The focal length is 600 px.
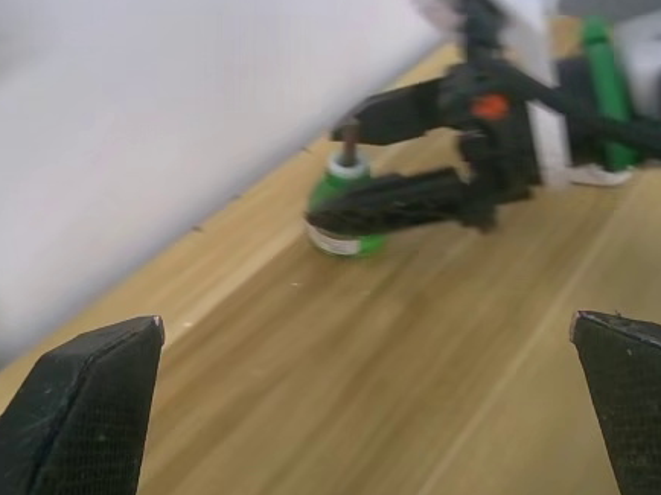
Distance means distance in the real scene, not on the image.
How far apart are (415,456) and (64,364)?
0.739 ft

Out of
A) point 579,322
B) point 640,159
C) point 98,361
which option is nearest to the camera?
point 98,361

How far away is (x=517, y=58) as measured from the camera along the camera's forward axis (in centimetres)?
23.6

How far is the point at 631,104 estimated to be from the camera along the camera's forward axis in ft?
0.791

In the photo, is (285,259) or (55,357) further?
(285,259)

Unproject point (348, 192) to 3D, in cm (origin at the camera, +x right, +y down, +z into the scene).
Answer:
(0.9, -2.8, 31.7)

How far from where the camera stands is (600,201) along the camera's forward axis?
15.16 inches

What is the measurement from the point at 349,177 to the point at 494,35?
0.412 feet

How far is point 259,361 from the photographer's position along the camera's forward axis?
313mm

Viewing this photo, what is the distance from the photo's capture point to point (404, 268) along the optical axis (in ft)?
1.161

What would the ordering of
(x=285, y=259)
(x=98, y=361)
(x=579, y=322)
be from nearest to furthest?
(x=98, y=361), (x=579, y=322), (x=285, y=259)

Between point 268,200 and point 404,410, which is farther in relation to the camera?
point 268,200

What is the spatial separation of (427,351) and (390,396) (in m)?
0.034

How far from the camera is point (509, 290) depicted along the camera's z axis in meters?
0.338

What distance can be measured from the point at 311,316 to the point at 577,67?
7.04 inches

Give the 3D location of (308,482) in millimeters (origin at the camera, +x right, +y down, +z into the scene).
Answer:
(-10, 106, 265)

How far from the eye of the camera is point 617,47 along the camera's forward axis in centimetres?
24.1

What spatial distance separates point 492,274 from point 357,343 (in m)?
0.092

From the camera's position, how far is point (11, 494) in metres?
0.057

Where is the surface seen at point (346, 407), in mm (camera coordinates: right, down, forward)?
(8, 79, 291)

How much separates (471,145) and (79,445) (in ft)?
0.704

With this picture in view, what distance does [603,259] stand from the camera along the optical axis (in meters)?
0.350

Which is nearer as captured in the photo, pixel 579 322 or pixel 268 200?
pixel 579 322
